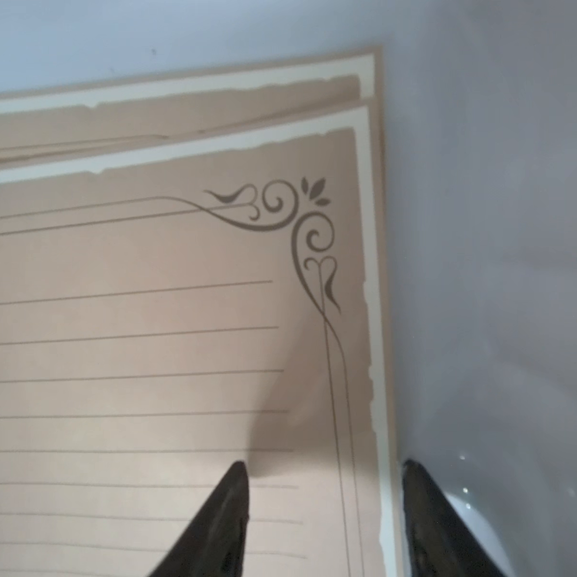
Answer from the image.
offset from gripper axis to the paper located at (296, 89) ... 0.3 inches left, 3.7 inches up
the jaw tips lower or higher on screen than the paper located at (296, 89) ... lower
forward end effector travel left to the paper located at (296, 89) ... 0.9 inches
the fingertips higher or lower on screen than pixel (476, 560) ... higher
